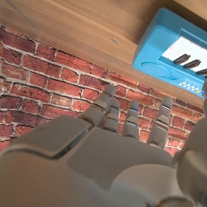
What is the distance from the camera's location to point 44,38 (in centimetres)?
69.5

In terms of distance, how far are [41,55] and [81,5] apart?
652 mm

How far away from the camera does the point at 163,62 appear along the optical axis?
210mm

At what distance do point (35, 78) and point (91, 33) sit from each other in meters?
0.58

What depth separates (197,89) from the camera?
247 mm

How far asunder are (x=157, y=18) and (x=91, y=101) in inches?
28.51

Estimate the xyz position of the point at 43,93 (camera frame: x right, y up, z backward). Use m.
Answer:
(-0.304, 0.046, -0.856)

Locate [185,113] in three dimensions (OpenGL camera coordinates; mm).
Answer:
(546, -63, -802)

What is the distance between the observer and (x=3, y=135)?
2.775 feet

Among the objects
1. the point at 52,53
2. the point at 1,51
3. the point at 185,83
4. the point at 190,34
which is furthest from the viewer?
the point at 52,53

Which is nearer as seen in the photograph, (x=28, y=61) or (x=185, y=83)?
(x=185, y=83)

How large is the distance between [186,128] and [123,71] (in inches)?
21.61

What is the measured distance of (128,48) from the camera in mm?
340

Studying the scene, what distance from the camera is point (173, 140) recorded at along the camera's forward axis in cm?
78.6

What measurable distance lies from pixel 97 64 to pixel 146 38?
63.3 centimetres

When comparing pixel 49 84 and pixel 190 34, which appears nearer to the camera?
pixel 190 34

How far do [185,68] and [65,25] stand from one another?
32.6cm

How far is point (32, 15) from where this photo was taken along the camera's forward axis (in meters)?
0.43

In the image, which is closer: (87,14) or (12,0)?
(87,14)

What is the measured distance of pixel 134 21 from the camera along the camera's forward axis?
0.22 m

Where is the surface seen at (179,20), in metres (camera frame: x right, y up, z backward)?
(0.087, 0.090, -0.142)

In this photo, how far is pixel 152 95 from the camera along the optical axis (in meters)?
0.82

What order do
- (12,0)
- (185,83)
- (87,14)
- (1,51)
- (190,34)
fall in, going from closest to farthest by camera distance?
1. (190,34)
2. (185,83)
3. (87,14)
4. (12,0)
5. (1,51)
